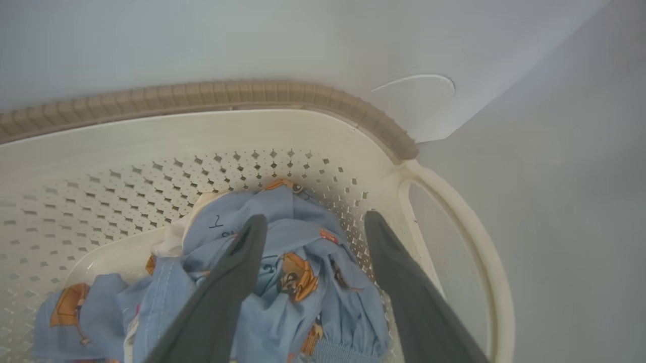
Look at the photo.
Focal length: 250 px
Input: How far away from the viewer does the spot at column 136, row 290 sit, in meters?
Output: Its depth is about 0.193 m.
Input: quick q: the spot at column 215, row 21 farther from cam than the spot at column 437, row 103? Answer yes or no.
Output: No.
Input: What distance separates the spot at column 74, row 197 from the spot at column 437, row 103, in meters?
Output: About 0.267 m apart.
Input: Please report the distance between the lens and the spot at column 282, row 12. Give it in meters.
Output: Depth: 0.099 m.
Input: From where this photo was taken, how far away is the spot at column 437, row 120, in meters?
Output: Maybe 0.234 m.
